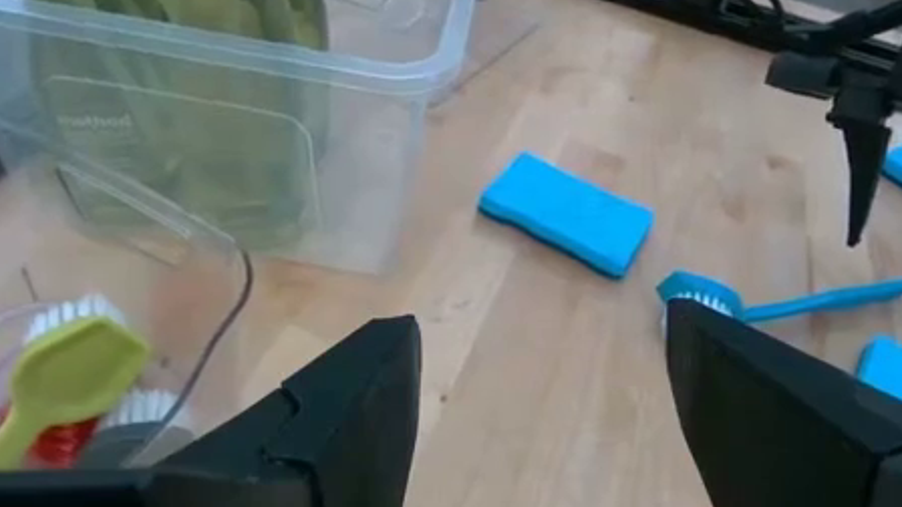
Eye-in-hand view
Operator: in the picture, is the handle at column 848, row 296 down or up relative to the light-blue sponge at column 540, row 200?
Robot: down
Operator: Based on the image, should the gripper go left or right to retreat from the handle?
Robot: left
Operator: Hey, the gripper's getting a bit close to the light-blue sponge — which way should it scoot sideways to back off?
Robot: left
